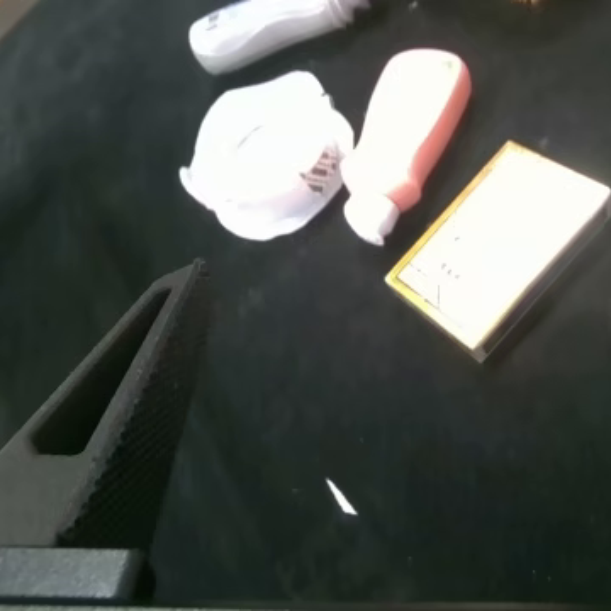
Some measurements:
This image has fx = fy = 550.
(1) How far should the jaws open to grab the card box?
(A) 7 cm (B) 5 cm (C) 3 cm
Solution: (A)
(2) What's the physical length of the card box?
(A) 16 cm (B) 28 cm (C) 10 cm
Solution: (C)
(3) What's the range from the camera to the card box?
(A) 16 cm (B) 26 cm
Solution: (B)
